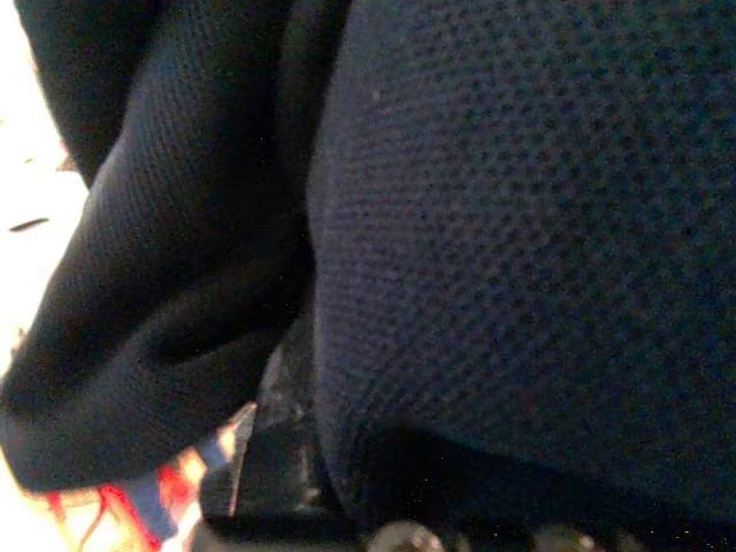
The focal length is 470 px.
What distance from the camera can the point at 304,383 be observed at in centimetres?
6.0

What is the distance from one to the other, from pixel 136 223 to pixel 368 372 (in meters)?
0.038

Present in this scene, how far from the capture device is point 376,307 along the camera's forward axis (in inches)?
2.05

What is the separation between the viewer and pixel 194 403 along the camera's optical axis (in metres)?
0.070

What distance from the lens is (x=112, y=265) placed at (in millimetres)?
66

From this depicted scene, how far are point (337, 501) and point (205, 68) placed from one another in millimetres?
56

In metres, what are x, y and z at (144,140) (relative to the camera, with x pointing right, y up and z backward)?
(-0.029, 0.016, -0.061)

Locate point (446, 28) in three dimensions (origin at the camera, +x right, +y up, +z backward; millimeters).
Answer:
(9, 24, -49)

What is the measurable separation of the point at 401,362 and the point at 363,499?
1.9 centimetres

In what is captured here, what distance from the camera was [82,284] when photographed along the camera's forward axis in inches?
2.65

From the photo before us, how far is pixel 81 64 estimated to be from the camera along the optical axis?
0.064 meters

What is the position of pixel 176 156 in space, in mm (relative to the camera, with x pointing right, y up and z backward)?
(-24, 14, -60)

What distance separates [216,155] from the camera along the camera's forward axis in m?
0.061

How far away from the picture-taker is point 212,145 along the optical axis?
6.1 centimetres

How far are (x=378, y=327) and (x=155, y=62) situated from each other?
0.045 metres

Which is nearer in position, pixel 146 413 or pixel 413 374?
pixel 413 374

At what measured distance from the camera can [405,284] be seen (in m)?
0.051

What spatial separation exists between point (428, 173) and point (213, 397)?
0.046m
